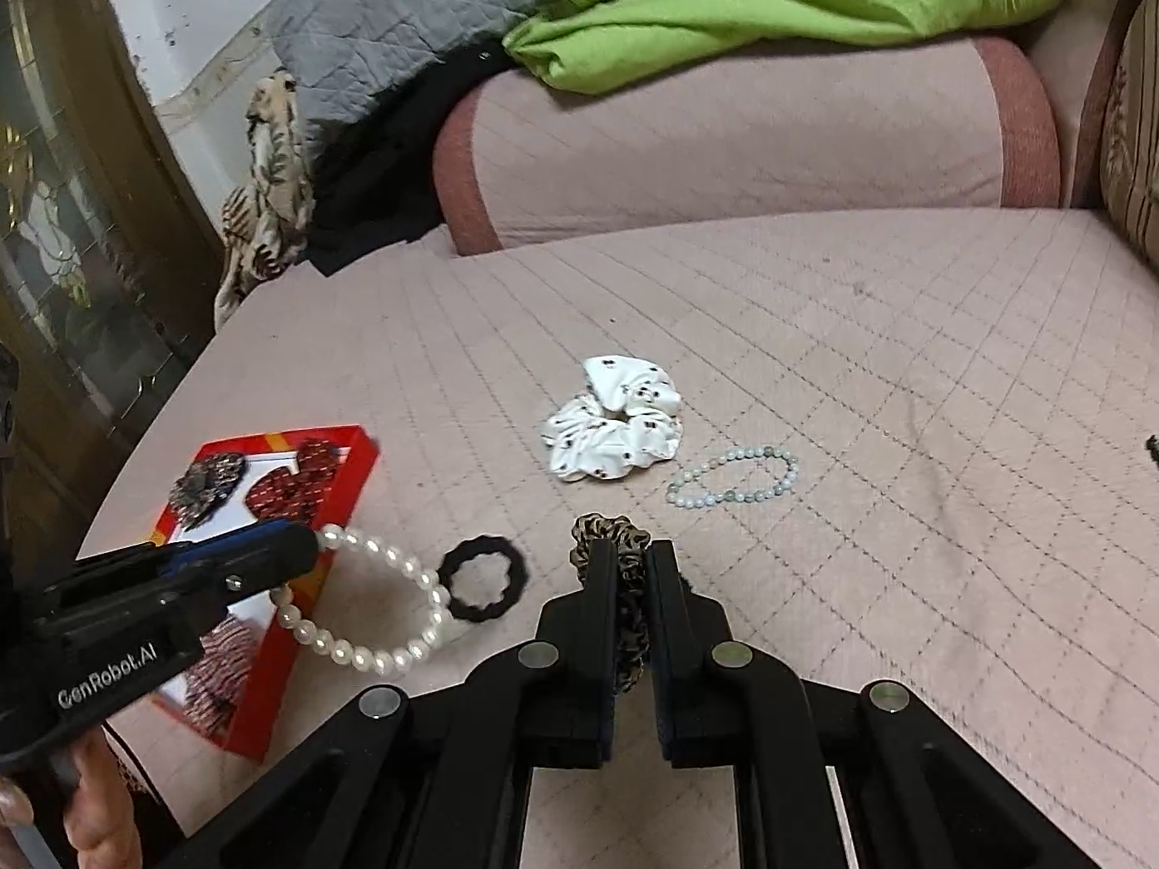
Need the closer of the pink quilted cushion seen at (763, 130) and the white scrunchie to the camera.
the white scrunchie

How wide is the white scrunchie, for grasping purposes (m)? Round it.
approximately 0.08m

distance the white scrunchie seen at (587, 434) and the pink quilted cushion seen at (763, 130)
Answer in m. Round it.
approximately 0.39m

